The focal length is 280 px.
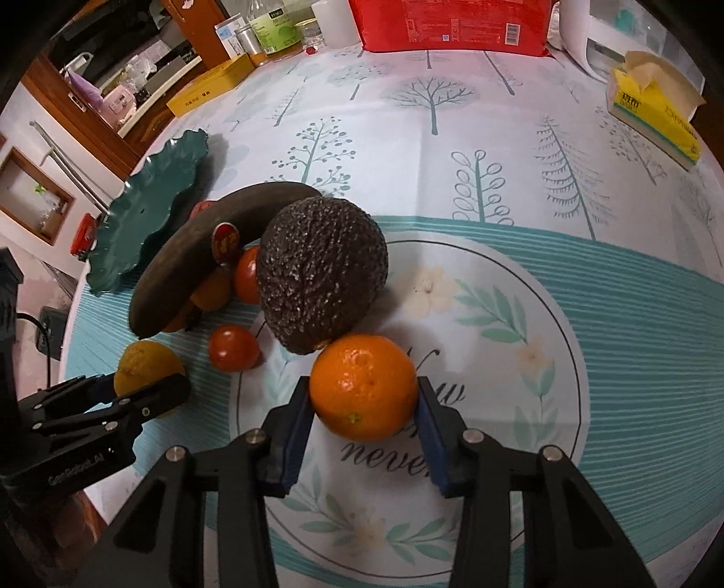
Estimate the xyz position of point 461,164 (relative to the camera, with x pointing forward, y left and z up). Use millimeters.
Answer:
(166, -68, 103)

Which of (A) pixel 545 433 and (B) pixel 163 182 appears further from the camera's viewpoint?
(B) pixel 163 182

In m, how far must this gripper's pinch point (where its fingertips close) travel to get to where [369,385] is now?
0.037

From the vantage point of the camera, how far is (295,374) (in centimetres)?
14.5

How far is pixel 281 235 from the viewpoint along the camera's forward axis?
103 mm

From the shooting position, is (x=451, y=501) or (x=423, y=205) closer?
(x=451, y=501)

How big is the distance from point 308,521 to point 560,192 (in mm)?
259

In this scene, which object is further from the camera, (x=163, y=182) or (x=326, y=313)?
(x=163, y=182)

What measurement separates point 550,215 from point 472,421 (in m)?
0.134

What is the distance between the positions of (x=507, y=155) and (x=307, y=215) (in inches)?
6.33

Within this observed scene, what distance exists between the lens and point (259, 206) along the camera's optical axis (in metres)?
0.144

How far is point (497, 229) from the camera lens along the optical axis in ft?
0.476

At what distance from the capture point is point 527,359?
0.120 metres

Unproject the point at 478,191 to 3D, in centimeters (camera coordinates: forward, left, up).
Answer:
(15.6, -7.4, 7.7)

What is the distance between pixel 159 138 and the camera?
0.370 m

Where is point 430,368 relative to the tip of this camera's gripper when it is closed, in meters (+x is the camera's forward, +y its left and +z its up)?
(0.002, -0.032, 0.009)

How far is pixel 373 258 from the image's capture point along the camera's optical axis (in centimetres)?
10.7

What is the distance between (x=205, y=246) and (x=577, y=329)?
20.5 cm

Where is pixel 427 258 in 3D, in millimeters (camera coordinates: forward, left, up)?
(149, -36, 29)

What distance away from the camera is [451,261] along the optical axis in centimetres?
14.5

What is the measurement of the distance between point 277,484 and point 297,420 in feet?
0.086

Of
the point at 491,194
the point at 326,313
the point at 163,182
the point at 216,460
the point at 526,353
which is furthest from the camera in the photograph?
the point at 163,182

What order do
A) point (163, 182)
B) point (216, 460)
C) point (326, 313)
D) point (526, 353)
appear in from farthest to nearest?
1. point (163, 182)
2. point (526, 353)
3. point (326, 313)
4. point (216, 460)

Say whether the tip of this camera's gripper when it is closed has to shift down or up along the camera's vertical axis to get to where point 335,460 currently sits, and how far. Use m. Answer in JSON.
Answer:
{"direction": "down", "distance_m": 0.039}

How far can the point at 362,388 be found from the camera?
93 mm

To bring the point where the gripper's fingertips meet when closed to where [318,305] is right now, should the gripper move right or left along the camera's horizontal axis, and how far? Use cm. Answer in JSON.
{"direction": "left", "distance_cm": 1.7}

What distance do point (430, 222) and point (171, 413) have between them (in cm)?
21.8
